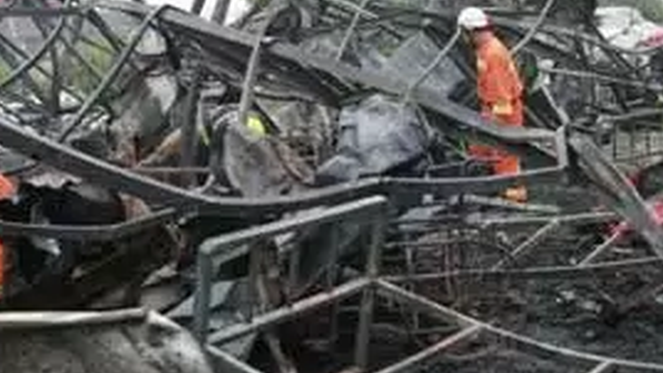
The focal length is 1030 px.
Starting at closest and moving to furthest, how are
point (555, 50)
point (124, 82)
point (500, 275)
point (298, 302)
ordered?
point (298, 302) → point (500, 275) → point (124, 82) → point (555, 50)

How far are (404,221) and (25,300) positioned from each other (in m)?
1.30

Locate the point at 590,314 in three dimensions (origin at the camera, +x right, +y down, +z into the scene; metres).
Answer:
(1.18, 0.59, 4.62)

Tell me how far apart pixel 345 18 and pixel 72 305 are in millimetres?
3127

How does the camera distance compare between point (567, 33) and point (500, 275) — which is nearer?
point (500, 275)

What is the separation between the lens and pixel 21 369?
135cm

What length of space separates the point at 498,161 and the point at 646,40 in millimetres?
6688

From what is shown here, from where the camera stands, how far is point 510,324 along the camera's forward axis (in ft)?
14.8

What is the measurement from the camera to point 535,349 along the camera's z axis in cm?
306

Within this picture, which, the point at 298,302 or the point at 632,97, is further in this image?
the point at 632,97

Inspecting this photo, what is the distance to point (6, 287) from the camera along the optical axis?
348 centimetres

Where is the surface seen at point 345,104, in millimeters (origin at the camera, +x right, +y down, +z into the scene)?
(57, -321, 4039)

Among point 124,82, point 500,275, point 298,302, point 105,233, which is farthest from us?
point 124,82

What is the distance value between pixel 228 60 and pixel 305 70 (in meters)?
0.32

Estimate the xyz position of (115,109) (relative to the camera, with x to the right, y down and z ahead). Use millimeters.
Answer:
(-1198, -434, 5957)

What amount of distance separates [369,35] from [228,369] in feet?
14.1

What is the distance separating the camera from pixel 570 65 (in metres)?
7.51

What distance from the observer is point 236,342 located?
306 cm

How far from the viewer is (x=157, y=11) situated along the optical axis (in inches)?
160

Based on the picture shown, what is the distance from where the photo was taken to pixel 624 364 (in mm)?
2849

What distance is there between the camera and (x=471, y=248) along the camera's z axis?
14.2 ft

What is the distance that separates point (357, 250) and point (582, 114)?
4927 mm
